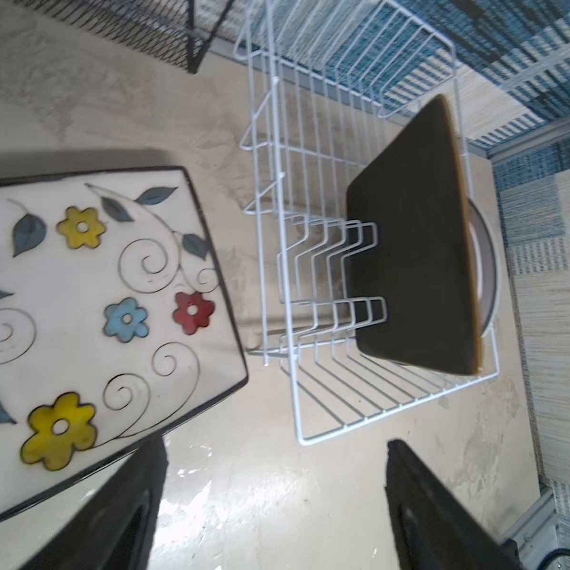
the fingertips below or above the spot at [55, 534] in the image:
above
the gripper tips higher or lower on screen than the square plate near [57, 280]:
lower
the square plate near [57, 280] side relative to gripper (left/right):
left
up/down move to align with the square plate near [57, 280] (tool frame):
2.9cm down
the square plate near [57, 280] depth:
25.4cm
